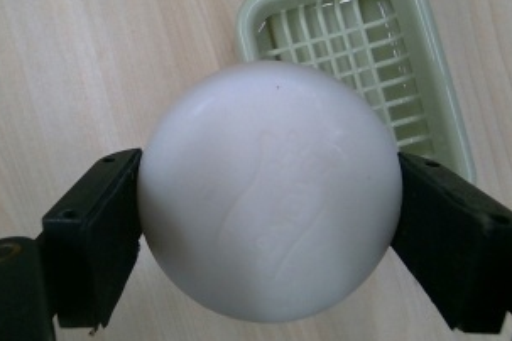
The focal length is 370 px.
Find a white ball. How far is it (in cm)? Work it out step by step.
Location: (271, 183)
Endpoints: (177, 284), (362, 99)
Apparent span = sqrt((362 - 177)^2 + (284 - 99)^2) = 262 px
Physical span: about 6.0 cm
Distance = focal length * physical span / apparent span = 370 * 6.0 / 262 = 8.5 cm
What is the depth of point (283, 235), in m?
0.079
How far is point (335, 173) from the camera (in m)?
0.077
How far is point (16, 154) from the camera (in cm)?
20.1
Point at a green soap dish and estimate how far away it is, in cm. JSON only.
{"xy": [338, 19], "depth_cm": 17.4}
